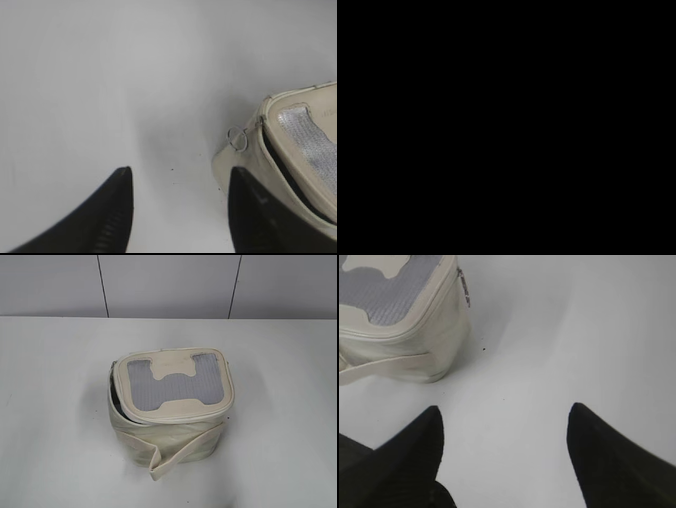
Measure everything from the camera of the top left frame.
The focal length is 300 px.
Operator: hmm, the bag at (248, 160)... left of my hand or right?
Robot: right
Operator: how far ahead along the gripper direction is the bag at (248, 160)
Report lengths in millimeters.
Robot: Something like 182 millimeters.
